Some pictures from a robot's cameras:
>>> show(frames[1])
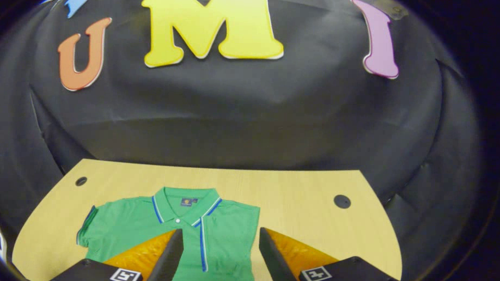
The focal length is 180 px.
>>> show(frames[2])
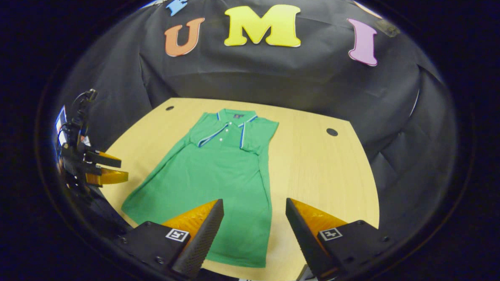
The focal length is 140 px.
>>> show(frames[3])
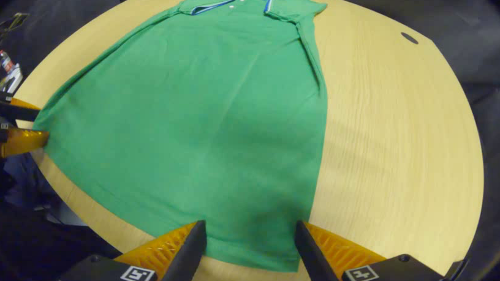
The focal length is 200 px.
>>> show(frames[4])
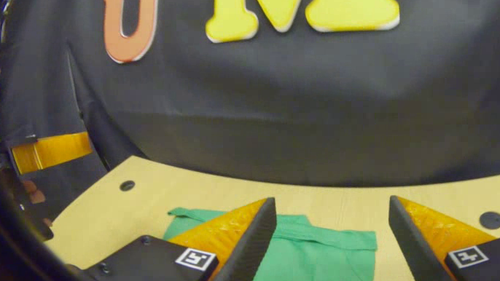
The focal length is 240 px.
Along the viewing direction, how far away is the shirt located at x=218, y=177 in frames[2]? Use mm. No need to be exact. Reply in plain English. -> I'd say 333 mm.
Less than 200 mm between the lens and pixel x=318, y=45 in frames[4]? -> no
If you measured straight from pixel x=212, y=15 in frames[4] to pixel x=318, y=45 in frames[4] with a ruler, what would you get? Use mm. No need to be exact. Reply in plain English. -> My estimate is 217 mm.
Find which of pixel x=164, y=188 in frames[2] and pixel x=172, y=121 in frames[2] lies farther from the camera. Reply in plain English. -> Pixel x=172, y=121 in frames[2] is further away.
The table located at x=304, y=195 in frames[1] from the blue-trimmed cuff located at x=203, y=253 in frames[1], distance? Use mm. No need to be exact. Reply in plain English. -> ~307 mm
